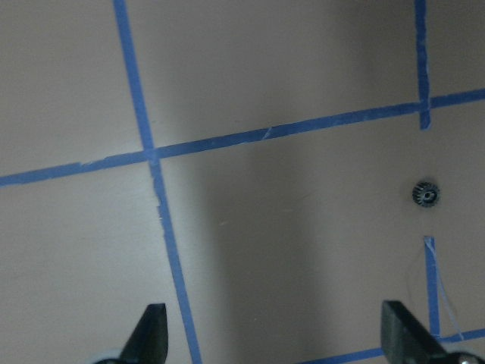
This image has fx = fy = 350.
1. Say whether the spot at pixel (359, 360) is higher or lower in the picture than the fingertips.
lower
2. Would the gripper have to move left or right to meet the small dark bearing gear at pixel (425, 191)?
right
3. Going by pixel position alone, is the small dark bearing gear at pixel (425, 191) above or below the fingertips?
above
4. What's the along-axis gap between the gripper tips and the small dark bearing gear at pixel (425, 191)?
146 mm
